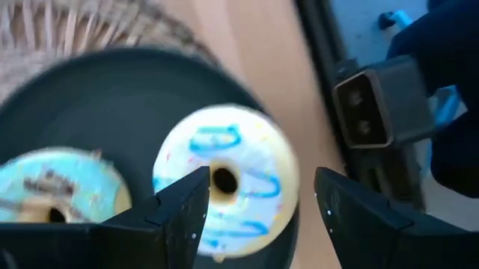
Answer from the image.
- Which way should the green-iced donut at pixel 60,196 be pushed to move it toward the nearest side edge of the photo, left or right?
- left
- During a left-to-right gripper sweep in the camera's view, is the green-iced donut at pixel 60,196 reached after or before the gripper's present spot?
- before
- To slide the black plate at pixel 97,97 away from the centre of the photo, which side of it should I push, right or left?
- right
